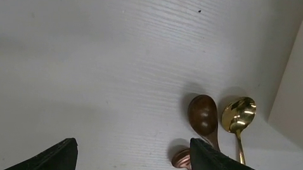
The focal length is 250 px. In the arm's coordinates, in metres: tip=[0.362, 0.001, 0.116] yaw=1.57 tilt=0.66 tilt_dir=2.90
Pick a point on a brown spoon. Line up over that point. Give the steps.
Brown spoon: at (203, 114)
Spot straight below the gripper: (116, 107)
Offset right in the image ~ 0.085 m
Offset up in the image ~ -0.007 m
Image right, in the arm's axes = (cos(yaw), sin(yaw)) = (cos(1.57), sin(1.57)) = (0.001, 1.000)
Image up, in the arm's axes = (-sin(yaw), cos(yaw)) = (-1.000, 0.001)
Move = offset right * image right + offset up * image up = 0.085 * (0.001, 1.000) + (-0.007) * (-1.000, 0.001) = (0.007, 0.085) m
New position = tip + move = (0.362, 0.001) + (0.007, 0.085) = (0.369, 0.086) m
Distance to move = sqrt(0.007**2 + 0.085**2) = 0.085 m
Already lined up (within 0.02 m)? 0.085 >= 0.02, so no
